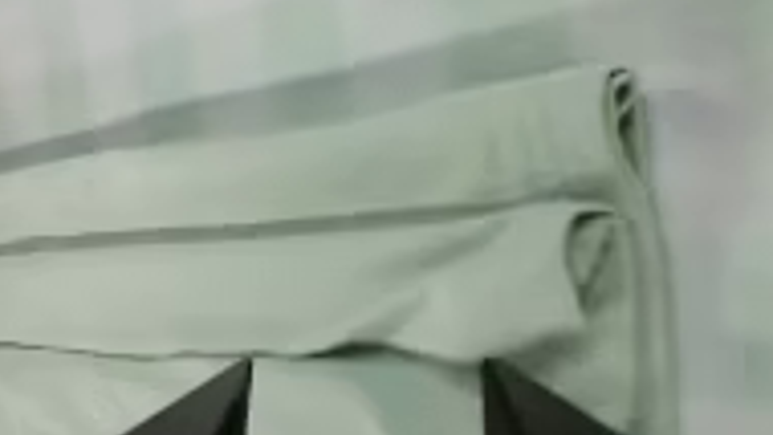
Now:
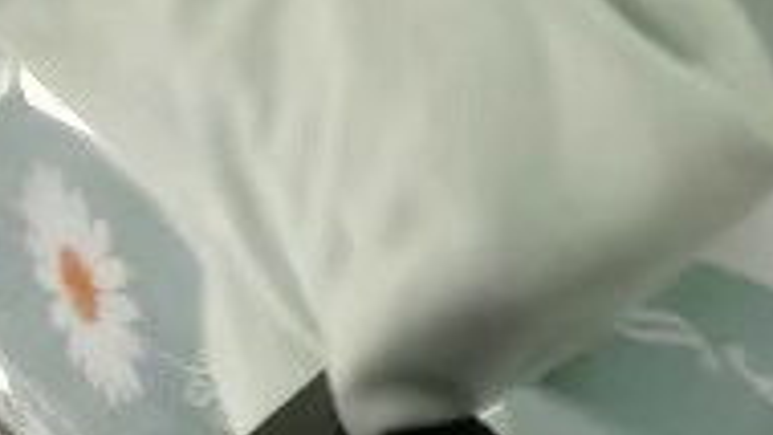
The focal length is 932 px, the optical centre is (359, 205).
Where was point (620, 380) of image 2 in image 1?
out of view
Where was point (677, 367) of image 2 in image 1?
out of view
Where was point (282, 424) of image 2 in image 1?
on the gripper
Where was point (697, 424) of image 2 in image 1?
out of view
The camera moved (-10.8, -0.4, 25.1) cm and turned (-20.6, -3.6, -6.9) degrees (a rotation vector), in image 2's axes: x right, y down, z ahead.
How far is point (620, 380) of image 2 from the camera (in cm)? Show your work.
In image 1: out of view, so can't triangulate
Depth ≈ 20.7 cm
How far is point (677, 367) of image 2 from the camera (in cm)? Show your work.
In image 1: out of view, so can't triangulate
Depth ≈ 19.5 cm
